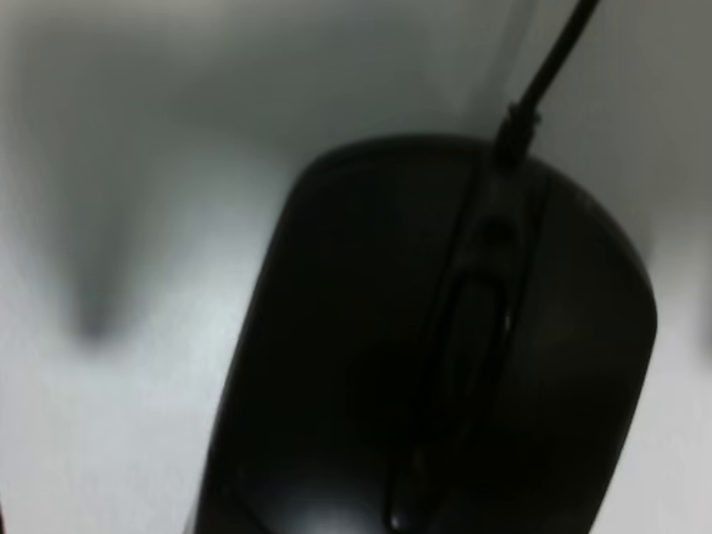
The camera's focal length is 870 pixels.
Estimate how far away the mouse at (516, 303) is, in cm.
12.6
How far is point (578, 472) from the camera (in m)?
0.13
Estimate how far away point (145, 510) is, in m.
0.17
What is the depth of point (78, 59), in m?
0.13
